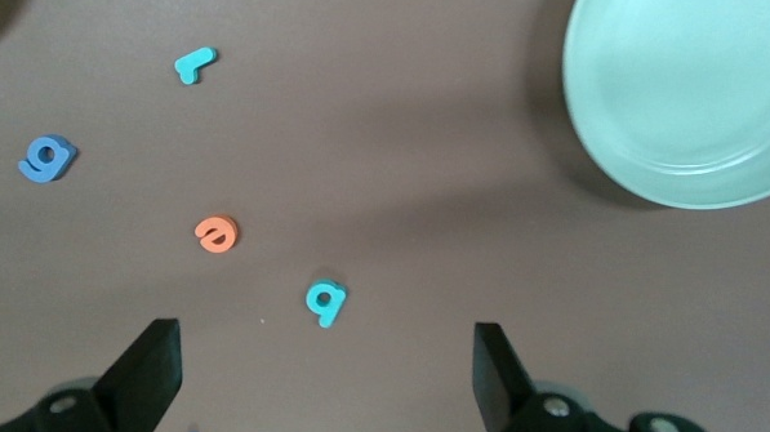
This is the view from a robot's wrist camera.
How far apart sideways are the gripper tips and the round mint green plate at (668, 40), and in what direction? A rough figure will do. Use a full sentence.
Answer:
To line the gripper up with the round mint green plate, it needs to move 204 millimetres right.
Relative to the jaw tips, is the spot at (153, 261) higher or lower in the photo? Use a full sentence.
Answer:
The spot at (153, 261) is higher in the photo.
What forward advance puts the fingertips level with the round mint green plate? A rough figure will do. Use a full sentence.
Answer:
In the gripper's forward direction, the gap from the tips to the round mint green plate measures 161 millimetres.
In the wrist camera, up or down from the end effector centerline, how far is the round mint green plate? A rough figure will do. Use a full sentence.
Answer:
The TCP, moving up or down in the tool frame to center on the round mint green plate, needs to go 112 millimetres up.
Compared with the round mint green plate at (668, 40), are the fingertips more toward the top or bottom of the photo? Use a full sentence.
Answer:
The fingertips are closer to the bottom edge than the round mint green plate at (668, 40).
